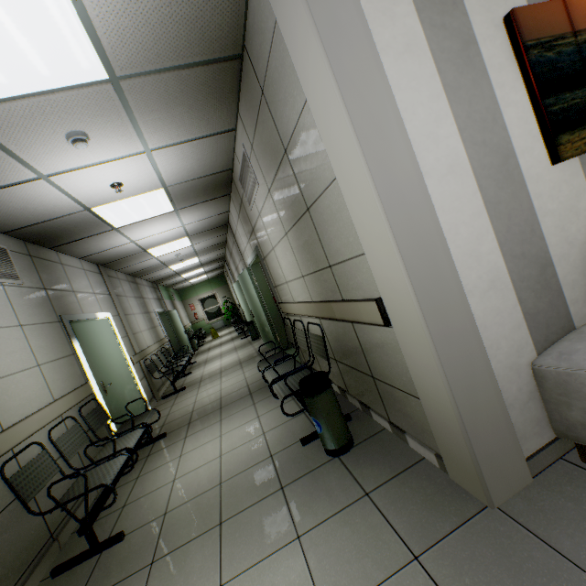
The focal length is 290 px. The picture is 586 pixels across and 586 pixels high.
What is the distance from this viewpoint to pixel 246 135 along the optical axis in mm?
3107

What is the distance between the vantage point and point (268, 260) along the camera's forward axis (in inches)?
176

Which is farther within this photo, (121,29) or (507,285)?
(121,29)

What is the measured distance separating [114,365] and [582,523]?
19.4ft

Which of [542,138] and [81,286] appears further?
[81,286]

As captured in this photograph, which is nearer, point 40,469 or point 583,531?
point 583,531

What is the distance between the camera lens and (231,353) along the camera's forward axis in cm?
895

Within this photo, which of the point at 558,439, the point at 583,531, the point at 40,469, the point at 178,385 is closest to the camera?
the point at 583,531

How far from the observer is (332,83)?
1410 mm

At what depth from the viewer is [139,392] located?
5.79m

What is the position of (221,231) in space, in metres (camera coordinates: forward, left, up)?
(7.66, 1.88, 1.61)

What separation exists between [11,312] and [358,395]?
384 cm

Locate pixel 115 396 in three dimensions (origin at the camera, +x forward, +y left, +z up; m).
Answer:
(4.75, 2.87, -1.69)

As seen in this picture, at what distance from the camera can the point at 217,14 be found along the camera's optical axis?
193 centimetres

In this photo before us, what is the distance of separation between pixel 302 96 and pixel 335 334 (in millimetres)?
1975

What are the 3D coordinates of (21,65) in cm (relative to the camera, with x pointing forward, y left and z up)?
(177, 164, 138)

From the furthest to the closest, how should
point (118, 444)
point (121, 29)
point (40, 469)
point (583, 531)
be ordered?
point (118, 444) > point (40, 469) > point (121, 29) > point (583, 531)

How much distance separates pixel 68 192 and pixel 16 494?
2.91m

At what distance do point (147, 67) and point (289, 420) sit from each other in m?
3.45

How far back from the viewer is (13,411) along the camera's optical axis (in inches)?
107

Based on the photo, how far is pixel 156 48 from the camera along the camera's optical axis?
200 cm

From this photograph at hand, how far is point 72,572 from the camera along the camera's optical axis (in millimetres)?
2262

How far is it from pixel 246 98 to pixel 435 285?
2394 millimetres
